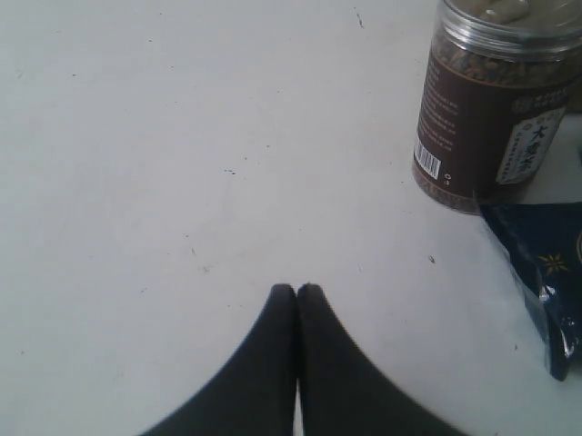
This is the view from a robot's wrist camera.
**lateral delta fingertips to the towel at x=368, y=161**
I can't spot any towel.

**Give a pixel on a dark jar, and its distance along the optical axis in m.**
x=495, y=109, 0.216 metres

